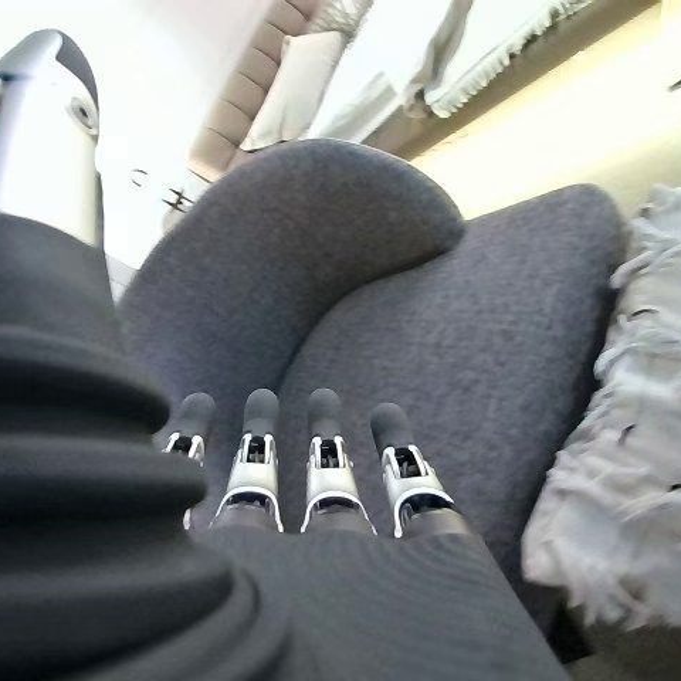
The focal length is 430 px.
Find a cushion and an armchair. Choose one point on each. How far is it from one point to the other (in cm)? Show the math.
Cushion: pixel (666, 454), depth ≈ 37.2 cm
Armchair: pixel (423, 327), depth ≈ 62.3 cm
Gap in the image plane ≈ 15.5 cm
Depth gap = 62.3 - 37.2 = 25.1 cm
Straight-line distance = sqrt(gap in the image plane^2 + depth gap^2) = sqrt(15.5^2 + 25.1^2) = 29.5 cm
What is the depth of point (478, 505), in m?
0.437
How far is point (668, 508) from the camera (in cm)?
35.3
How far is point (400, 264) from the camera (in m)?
0.775
